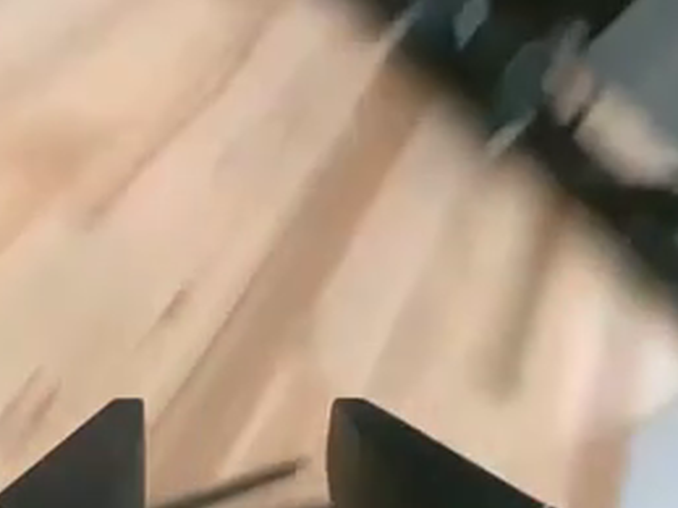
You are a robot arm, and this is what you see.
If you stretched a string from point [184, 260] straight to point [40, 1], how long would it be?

It's about 159 millimetres.

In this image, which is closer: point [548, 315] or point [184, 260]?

It's point [184, 260].

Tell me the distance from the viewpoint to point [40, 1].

I'd estimate 426 millimetres.

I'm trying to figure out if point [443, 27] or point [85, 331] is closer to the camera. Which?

Going with point [85, 331].

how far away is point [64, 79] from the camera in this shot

I'd say 409 millimetres.

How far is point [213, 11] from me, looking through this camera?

Its depth is about 514 millimetres.

